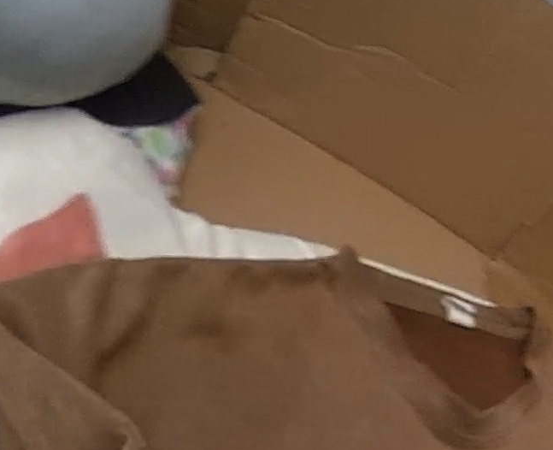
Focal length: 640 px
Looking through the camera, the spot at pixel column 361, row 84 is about 0.487m away.
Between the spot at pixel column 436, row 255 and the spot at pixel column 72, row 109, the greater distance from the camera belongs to the spot at pixel column 436, row 255.
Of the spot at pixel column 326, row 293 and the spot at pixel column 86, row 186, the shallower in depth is the spot at pixel column 86, row 186.
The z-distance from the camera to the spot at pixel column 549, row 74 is 0.432m.
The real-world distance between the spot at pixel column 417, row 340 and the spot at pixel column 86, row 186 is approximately 0.223m.
